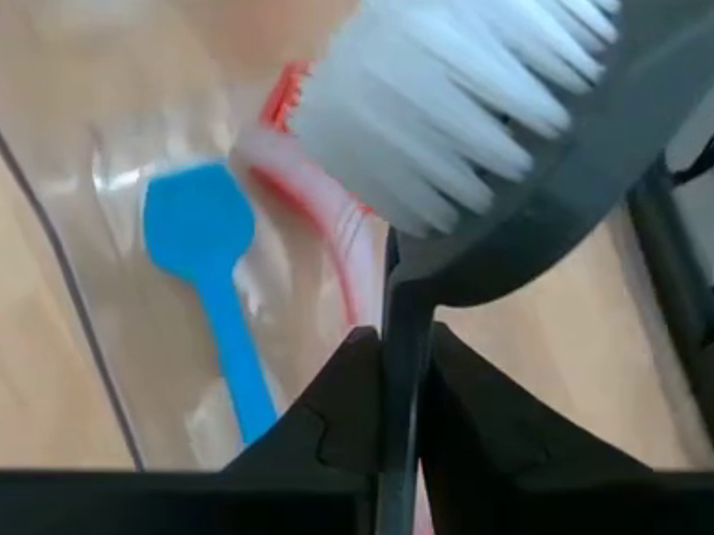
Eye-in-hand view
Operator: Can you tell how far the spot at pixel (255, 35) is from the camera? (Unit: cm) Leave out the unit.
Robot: 24.9
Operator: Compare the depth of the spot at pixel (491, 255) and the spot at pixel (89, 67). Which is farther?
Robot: spot at pixel (89, 67)
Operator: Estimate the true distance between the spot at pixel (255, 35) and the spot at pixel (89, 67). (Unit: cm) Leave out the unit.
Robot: 6.9
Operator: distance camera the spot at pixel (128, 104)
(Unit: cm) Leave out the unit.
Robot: 23.3
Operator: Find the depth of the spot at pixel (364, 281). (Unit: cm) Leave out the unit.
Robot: 24.3
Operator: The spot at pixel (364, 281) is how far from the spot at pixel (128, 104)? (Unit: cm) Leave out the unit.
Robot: 11.9
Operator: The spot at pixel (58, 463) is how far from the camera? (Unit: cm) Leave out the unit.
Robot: 21.9
